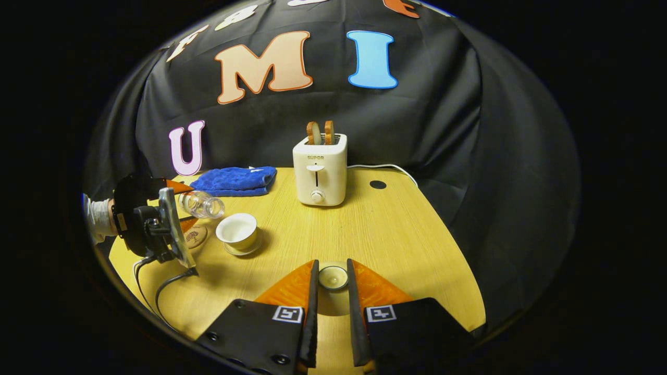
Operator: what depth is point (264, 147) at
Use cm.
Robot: 61.3 cm.
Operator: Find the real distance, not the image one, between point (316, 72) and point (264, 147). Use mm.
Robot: 388 mm.
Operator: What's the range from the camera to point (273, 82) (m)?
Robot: 0.439 m.
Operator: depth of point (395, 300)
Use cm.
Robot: 7.7 cm.
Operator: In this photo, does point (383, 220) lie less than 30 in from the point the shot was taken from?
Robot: Yep.
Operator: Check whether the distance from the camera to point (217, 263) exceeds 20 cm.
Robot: Yep.
